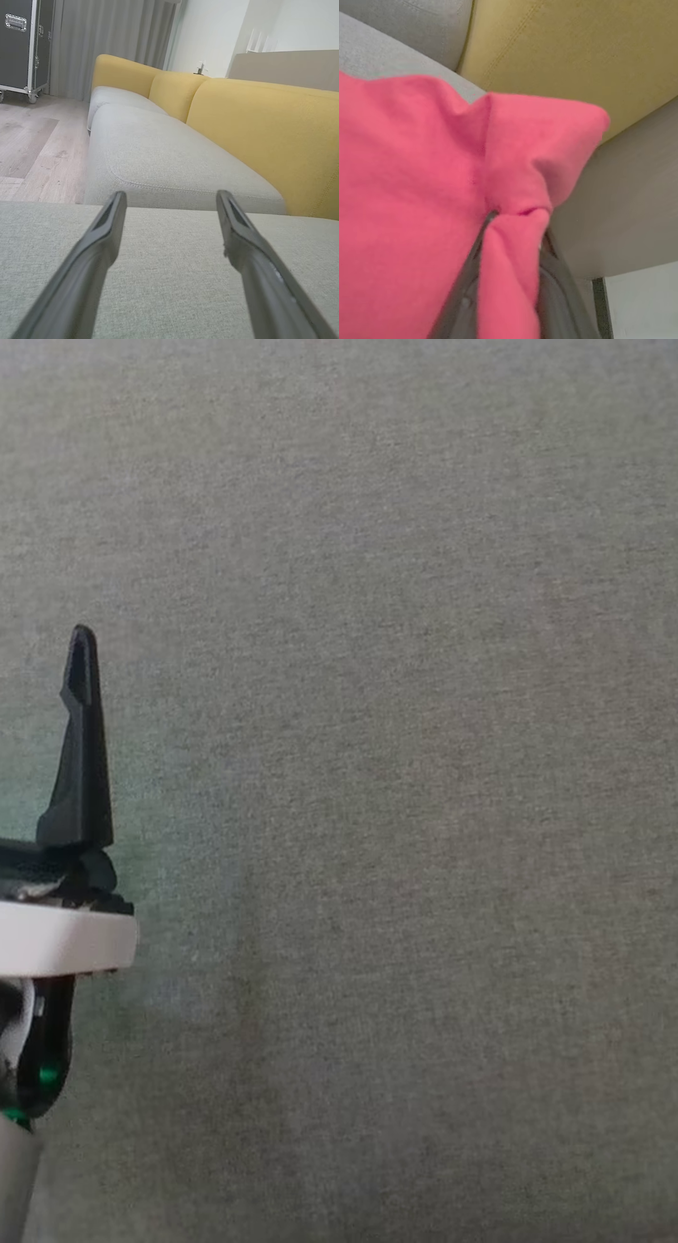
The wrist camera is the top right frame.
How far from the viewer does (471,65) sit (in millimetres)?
466

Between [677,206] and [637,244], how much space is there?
142 mm

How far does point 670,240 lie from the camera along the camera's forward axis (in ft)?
1.697

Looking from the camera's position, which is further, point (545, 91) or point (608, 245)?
point (608, 245)

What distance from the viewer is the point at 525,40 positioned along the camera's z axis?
39.7 centimetres

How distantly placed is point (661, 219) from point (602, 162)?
177mm

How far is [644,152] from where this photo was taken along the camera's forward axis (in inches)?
20.26

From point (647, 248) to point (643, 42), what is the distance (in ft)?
1.298

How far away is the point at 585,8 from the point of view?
1.154 feet

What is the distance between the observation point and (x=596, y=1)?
0.345 metres

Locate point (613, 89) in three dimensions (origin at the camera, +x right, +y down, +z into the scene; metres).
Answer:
(0.162, -0.123, 0.441)

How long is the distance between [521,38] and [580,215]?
36.7cm

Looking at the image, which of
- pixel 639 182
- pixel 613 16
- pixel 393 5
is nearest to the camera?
pixel 613 16

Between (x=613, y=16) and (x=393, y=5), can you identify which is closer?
(x=613, y=16)

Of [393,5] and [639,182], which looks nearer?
[393,5]

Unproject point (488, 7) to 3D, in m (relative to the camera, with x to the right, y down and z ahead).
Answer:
(-0.030, -0.249, 0.452)

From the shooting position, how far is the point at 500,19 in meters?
0.416

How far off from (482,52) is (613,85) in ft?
0.682

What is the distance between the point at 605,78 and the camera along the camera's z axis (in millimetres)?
423

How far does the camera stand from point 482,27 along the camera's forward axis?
1.484 feet

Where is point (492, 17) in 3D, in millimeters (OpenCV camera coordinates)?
(-23, -224, 431)

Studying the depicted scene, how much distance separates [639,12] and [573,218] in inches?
15.57

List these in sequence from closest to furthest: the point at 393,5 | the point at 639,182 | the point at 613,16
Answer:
1. the point at 613,16
2. the point at 393,5
3. the point at 639,182
